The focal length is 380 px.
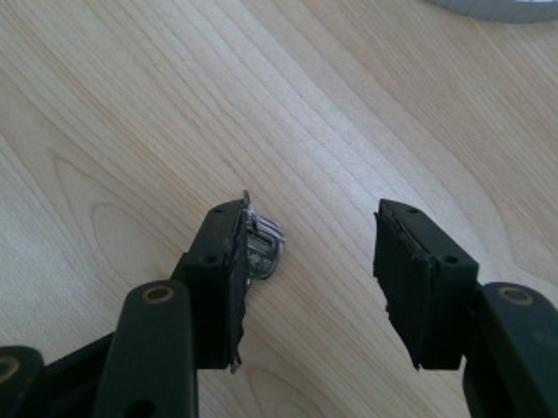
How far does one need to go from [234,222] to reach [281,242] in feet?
0.241

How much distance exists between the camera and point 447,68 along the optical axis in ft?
0.567

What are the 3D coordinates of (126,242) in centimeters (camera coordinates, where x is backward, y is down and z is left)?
(-16.8, 1.5, 6.8)

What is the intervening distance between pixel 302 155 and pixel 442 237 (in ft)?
0.317

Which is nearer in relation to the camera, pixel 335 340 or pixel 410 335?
pixel 410 335

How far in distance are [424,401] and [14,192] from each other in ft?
0.671

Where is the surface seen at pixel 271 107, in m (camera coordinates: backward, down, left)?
(-0.171, -0.046, 0.004)

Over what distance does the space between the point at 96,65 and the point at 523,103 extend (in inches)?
7.72

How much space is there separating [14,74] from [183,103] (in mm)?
79

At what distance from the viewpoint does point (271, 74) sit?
172 mm

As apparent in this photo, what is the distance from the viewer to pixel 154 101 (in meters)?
0.171

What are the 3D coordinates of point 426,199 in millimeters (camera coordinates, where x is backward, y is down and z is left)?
(-170, -4, -66)

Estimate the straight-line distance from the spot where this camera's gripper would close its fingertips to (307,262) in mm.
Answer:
58

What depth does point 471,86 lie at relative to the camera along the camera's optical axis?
173 millimetres

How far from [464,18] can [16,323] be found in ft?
0.803

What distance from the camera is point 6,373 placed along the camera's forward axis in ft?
0.171

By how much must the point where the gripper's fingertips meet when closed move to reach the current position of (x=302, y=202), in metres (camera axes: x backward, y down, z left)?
(-0.057, -0.009, -0.001)

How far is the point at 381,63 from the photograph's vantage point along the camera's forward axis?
6.80 inches

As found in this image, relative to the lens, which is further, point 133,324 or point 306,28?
point 306,28

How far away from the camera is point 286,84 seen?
0.172m

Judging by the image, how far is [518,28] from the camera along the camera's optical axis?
17.4cm

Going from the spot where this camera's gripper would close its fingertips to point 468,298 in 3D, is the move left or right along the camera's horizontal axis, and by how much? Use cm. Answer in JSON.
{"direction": "right", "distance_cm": 2.7}

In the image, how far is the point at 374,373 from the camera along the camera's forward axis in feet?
0.545

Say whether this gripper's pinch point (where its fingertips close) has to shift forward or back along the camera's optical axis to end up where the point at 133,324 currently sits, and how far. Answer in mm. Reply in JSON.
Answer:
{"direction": "back", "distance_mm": 50}

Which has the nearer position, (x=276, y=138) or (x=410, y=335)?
(x=410, y=335)
